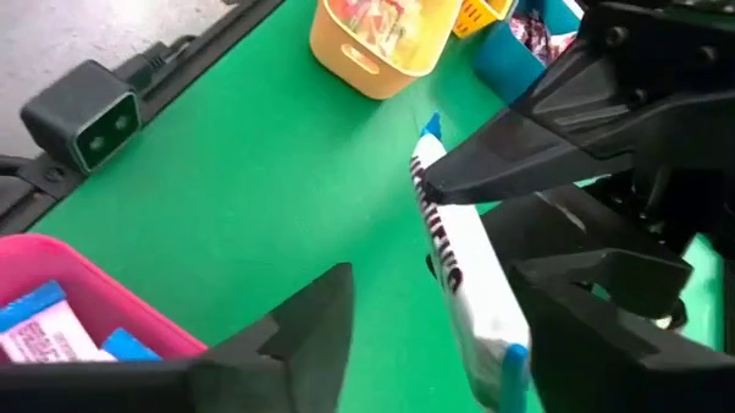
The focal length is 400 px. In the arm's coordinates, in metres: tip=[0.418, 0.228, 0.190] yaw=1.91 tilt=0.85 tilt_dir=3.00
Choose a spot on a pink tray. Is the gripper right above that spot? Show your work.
Pink tray: at (39, 260)
Where the gripper would land: (428, 284)
Gap right in the image ≈ -0.120 m
Gap up in the image ≈ 0.023 m
Image right, in the arm's axes = (cos(yaw), sin(yaw)) = (cos(1.91), sin(1.91)) = (-0.333, 0.943)
Image up, in the arm's axes = (-sin(yaw), cos(yaw)) = (-0.943, -0.333)
Move = gap right × image right + gap up × image up = -0.120 × (-0.333, 0.943) + 0.023 × (-0.943, -0.333) = (0.018, -0.121) m
Target = tip + move = (0.418, 0.228) + (0.018, -0.121) = (0.436, 0.107) m
Length of the move = √(0.018² + (-0.121)²) = 0.122 m
Lined up (within 0.02 m)? 0.122 ≥ 0.02, so no
